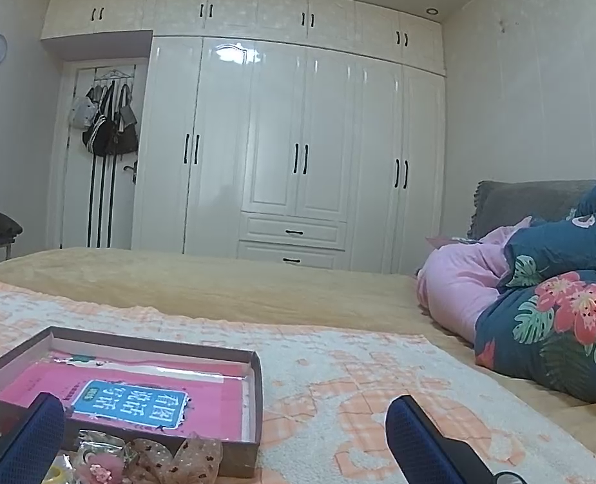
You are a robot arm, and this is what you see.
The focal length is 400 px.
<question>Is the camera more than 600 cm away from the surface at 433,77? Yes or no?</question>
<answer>no</answer>
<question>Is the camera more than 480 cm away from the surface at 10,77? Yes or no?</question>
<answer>no</answer>
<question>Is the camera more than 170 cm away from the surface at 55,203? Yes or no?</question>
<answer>yes</answer>
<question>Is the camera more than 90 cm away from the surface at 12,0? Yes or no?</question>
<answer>yes</answer>
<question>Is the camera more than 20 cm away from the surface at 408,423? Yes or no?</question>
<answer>no</answer>
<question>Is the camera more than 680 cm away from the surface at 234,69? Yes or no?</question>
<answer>no</answer>
